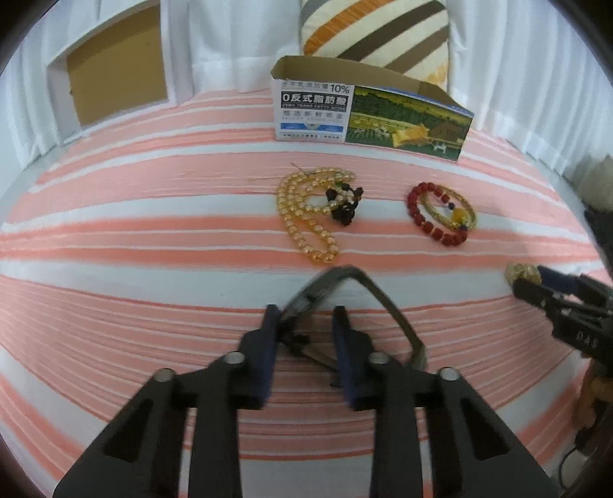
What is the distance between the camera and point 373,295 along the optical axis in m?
0.135

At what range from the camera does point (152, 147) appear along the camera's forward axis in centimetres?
26.2

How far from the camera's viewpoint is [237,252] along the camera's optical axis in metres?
0.155

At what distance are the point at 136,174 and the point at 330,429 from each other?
30.5 cm

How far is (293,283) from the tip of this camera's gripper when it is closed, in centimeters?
2.2

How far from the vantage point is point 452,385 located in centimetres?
5.7

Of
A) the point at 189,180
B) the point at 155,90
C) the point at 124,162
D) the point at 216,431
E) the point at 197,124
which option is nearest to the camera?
the point at 216,431

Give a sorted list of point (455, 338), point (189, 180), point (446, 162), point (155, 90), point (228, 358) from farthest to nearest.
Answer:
point (155, 90) > point (446, 162) > point (189, 180) > point (455, 338) > point (228, 358)

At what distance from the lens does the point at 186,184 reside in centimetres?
20.3

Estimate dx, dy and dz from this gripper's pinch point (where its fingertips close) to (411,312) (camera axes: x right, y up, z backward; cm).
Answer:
(6.6, -0.1, -0.3)

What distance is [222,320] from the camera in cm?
12.3

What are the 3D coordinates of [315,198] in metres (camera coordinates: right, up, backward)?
(0.009, 0.046, -0.193)

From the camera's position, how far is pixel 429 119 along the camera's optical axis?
0.238 metres

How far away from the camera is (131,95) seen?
407 mm

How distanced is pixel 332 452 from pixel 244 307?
92mm

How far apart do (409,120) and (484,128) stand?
21.89 inches

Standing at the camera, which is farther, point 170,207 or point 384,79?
point 384,79

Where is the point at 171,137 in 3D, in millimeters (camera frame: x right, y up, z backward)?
(-197, 172, -280)

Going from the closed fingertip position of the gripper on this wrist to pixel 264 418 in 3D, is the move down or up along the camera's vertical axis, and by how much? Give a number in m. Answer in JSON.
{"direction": "down", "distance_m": 0.043}

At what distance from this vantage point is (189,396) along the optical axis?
0.061 m

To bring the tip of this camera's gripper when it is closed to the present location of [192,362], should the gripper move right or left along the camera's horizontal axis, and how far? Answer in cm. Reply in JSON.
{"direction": "left", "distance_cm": 5.9}

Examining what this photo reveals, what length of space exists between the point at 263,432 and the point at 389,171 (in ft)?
0.841

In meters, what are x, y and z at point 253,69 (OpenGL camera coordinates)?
(-0.114, 0.412, -0.404)

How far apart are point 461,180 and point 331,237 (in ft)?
0.739

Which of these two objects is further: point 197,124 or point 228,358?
point 197,124

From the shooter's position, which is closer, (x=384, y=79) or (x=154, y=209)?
(x=154, y=209)
